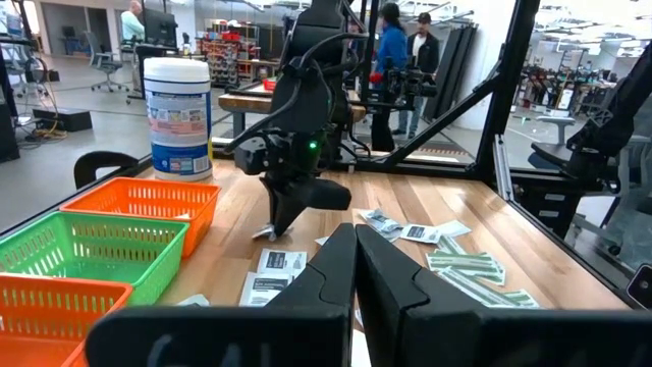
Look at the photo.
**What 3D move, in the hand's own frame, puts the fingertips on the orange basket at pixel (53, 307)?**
Go 23.4 centimeters left, 12.6 centimeters down and 11.8 centimeters forward.

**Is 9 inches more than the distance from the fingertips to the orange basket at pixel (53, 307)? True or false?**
false

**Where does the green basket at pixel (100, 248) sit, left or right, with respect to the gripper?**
Pretty sure it's left.

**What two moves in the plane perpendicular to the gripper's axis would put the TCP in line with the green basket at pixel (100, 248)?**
The sideways and vertical offset from the gripper's axis to the green basket at pixel (100, 248) is 27.2 centimeters left and 13.7 centimeters down.

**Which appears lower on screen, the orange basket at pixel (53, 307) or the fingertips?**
In the picture, the orange basket at pixel (53, 307) appears lower than the fingertips.

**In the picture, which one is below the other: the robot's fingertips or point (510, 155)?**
In the picture, the robot's fingertips are below point (510, 155).

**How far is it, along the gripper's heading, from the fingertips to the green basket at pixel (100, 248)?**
22.9 centimeters along the approach axis.

